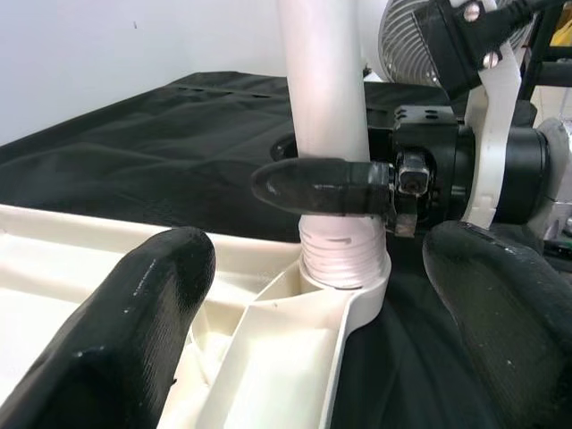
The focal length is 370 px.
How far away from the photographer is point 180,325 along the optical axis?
7.8 centimetres

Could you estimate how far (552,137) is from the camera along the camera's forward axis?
159mm

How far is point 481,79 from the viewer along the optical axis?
0.14 metres

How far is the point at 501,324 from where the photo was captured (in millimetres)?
70

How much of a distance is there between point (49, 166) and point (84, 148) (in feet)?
0.17

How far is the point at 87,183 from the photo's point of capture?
0.43m

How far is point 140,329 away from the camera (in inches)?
2.39

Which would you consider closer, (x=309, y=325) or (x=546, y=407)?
(x=546, y=407)

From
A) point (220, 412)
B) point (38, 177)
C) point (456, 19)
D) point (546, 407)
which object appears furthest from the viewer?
point (38, 177)

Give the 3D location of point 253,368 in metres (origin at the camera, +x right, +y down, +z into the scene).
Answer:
(-0.019, 0.088, 0.204)

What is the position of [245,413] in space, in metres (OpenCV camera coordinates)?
(-0.021, 0.103, 0.186)

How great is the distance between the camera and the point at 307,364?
204 mm

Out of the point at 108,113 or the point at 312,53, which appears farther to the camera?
the point at 108,113

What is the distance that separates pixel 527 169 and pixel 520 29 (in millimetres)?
58

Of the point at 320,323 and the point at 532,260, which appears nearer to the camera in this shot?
the point at 532,260

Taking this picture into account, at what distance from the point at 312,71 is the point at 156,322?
0.462 ft

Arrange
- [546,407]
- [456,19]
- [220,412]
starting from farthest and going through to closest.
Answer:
[220,412], [456,19], [546,407]

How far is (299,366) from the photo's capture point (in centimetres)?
20.3

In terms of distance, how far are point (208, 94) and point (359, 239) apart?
2.026ft

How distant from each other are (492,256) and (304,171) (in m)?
0.11

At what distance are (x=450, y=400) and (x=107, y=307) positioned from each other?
0.20 m

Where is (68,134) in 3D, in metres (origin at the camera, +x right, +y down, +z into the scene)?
(-0.308, -0.109, 0.513)

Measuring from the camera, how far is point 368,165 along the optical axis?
0.16m
